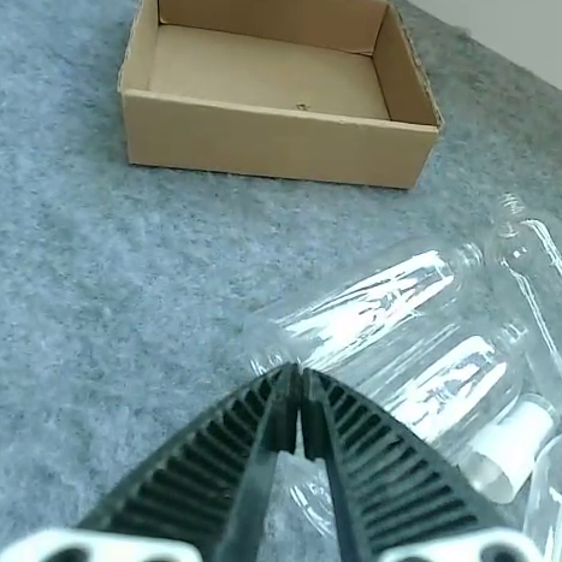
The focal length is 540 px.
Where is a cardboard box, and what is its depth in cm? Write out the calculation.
Location: (266, 140)
Edge pixels: (122, 66), (431, 92)
Apparent span = sqrt((431 - 122)**2 + (92 - 66)**2) = 310 px
Physical span ~ 15.7 cm
Distance = focal length * physical span / apparent span = 540 * 15.7 / 310 = 27.3 cm
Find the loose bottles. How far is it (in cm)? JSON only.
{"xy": [374, 309], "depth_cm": 24.3}
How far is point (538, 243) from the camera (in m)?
0.296
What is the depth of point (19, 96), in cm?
28.1
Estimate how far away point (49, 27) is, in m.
0.326
